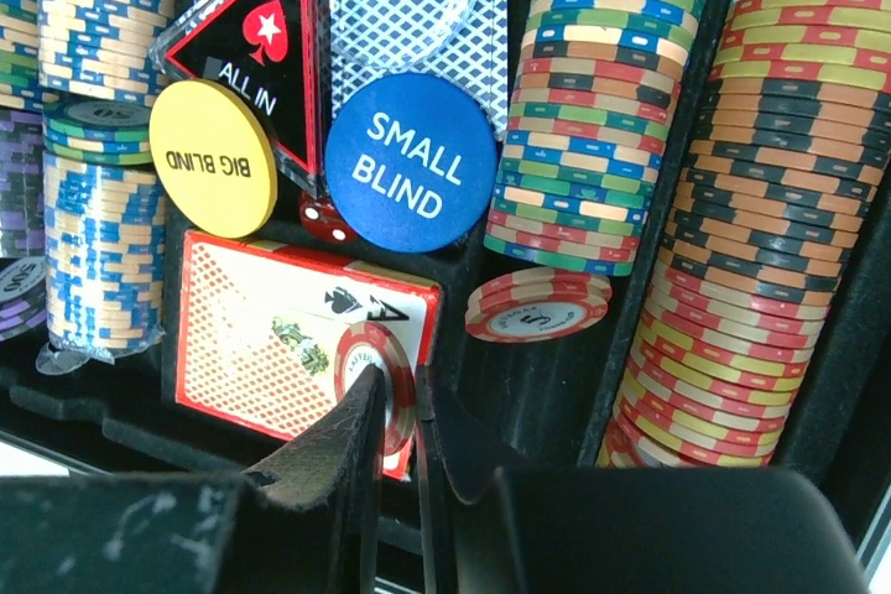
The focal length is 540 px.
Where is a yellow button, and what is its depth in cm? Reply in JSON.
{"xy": [210, 147], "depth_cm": 15.8}
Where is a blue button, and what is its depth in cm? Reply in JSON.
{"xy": [411, 147], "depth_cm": 14.5}
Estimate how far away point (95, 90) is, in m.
0.157
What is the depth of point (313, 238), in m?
0.175
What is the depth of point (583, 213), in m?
0.123
